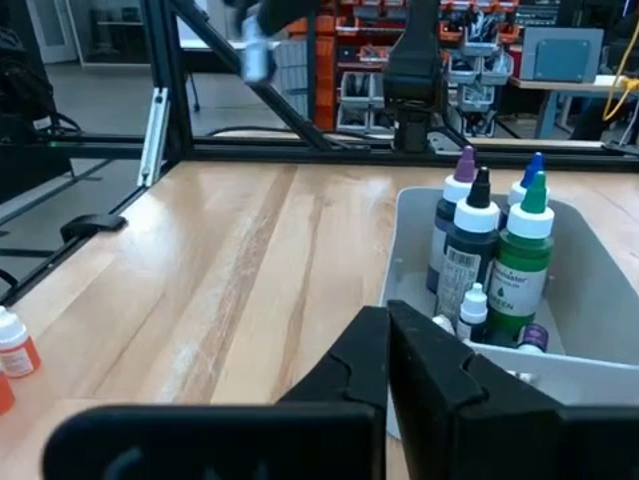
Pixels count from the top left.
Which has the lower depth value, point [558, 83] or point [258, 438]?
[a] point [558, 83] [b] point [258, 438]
b
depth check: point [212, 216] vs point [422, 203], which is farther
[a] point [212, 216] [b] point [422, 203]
a
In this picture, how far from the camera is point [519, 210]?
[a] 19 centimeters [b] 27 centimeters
b
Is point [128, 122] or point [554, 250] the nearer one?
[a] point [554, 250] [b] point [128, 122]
a
